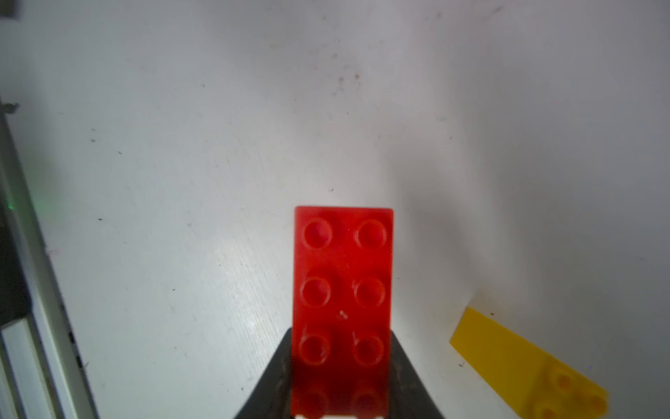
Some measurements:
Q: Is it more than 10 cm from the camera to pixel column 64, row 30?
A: yes
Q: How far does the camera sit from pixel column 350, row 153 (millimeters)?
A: Depth: 199 mm.
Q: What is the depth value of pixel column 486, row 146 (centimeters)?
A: Roughly 19.6 cm from the viewpoint.
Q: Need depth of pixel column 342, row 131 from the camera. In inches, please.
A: It's 7.9 in away.
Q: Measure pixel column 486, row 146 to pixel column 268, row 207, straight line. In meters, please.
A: Just about 0.188 m.
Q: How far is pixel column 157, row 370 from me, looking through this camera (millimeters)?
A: It's roughly 187 mm from the lens.
